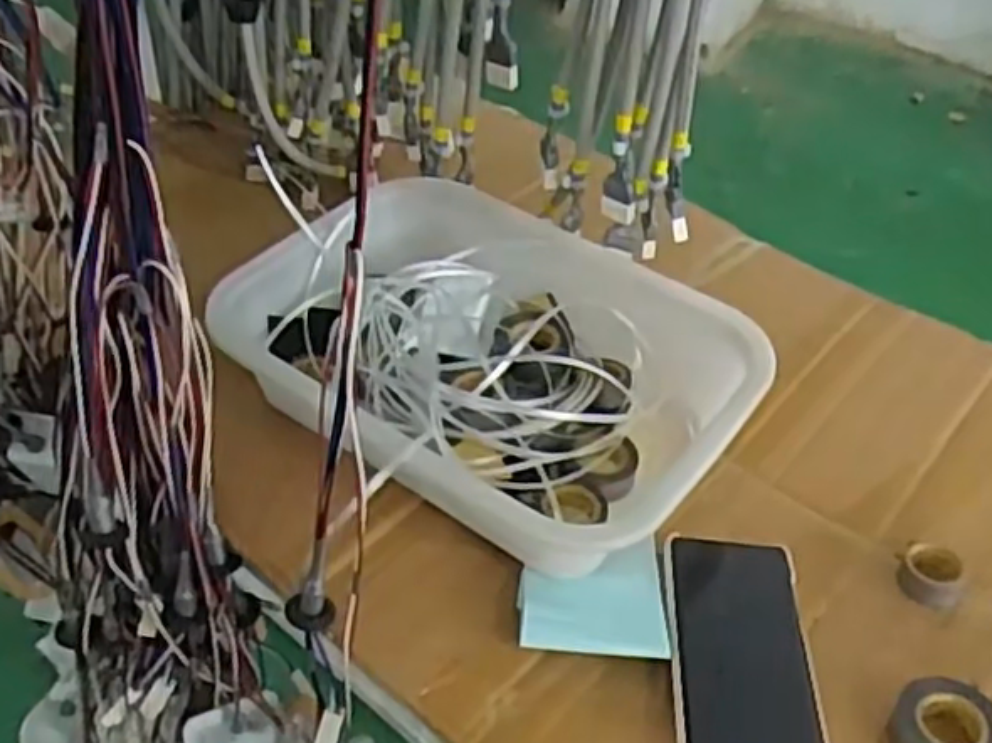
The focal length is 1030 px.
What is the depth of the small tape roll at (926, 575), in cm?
64.5
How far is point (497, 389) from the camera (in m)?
0.648
